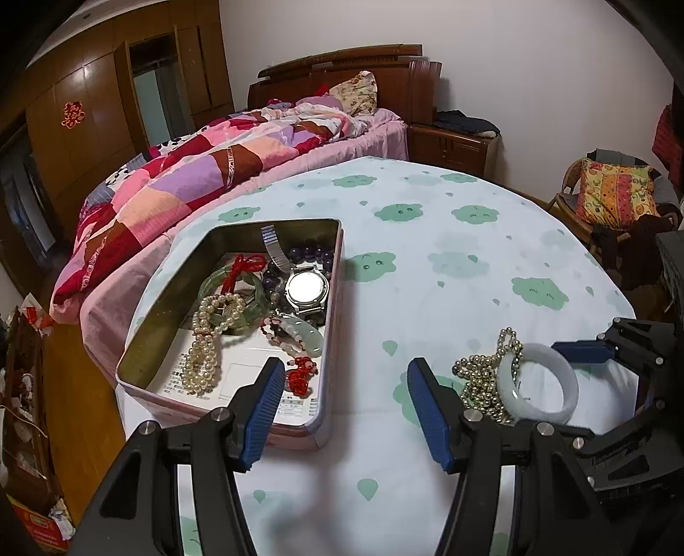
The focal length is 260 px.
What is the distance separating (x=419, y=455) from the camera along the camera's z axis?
0.132 m

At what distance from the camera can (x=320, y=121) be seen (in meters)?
1.155

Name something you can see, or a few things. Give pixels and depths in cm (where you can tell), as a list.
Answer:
- patchwork quilt (205, 171): 75.5 cm
- pearl strand (205, 342)
- cushion (616, 201)
- watch (307, 289): 20.9 cm
- pink tin box (325, 342): 14.5 cm

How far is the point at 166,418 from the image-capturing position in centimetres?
14.2

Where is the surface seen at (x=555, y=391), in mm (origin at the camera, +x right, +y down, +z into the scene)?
(159, 73, 141)

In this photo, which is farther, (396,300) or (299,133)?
(299,133)

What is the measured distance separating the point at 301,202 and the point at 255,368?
26.1 cm

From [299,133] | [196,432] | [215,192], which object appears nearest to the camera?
[196,432]

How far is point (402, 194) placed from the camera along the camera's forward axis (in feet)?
1.171

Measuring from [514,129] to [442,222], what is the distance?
1.671m

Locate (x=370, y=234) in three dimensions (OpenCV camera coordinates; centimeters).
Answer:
(3.0, -7.1, 30.0)

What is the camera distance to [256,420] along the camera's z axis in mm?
77

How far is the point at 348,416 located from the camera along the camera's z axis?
15.8 cm

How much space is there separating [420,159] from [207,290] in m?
1.627

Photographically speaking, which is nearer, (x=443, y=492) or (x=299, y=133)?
(x=443, y=492)

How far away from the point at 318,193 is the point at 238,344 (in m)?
0.268

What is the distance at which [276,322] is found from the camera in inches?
7.44

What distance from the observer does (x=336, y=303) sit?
18.6 cm
